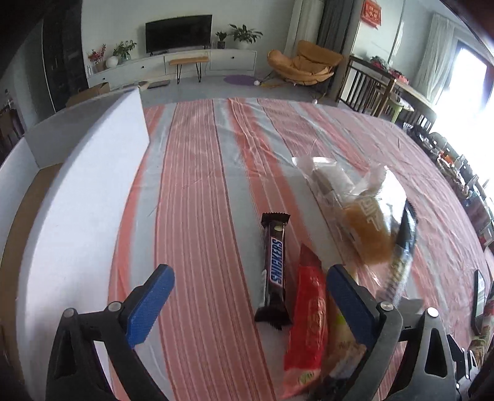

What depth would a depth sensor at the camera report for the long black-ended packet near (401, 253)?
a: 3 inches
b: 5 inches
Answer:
b
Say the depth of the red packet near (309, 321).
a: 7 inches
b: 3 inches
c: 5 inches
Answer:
c
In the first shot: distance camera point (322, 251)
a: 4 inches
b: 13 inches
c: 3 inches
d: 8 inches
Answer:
d
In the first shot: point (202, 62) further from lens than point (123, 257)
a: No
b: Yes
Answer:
b
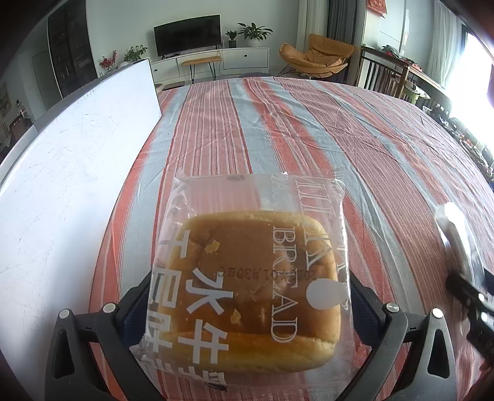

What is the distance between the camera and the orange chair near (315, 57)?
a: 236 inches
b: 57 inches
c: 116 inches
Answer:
b
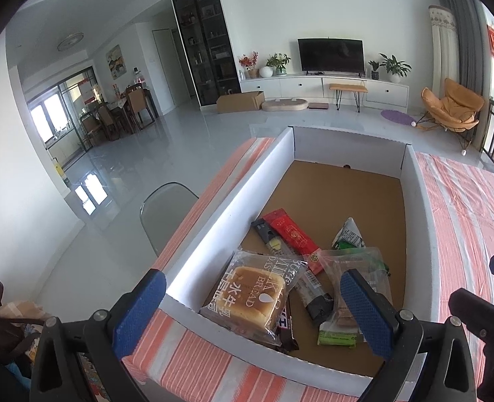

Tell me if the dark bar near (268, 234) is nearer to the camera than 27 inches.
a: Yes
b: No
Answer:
a
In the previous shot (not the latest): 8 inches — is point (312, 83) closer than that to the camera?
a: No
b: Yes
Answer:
a
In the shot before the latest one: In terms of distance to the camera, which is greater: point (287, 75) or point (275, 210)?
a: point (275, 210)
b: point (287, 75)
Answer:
b
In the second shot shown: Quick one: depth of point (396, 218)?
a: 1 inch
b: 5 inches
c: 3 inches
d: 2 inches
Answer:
b
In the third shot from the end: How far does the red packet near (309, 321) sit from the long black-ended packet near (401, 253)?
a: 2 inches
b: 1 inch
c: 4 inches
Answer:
c
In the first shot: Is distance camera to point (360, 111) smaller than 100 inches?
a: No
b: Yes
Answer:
b
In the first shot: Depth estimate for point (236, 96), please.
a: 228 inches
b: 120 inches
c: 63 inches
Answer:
c
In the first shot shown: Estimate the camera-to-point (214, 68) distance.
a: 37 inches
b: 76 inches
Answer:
b
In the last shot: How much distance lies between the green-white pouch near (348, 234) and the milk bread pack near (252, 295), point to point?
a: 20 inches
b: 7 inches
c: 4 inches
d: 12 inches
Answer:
b
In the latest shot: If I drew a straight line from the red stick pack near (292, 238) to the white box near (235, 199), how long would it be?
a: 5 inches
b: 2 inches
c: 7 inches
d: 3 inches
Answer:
a
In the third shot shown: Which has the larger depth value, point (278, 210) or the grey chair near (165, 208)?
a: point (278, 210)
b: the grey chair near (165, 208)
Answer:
b
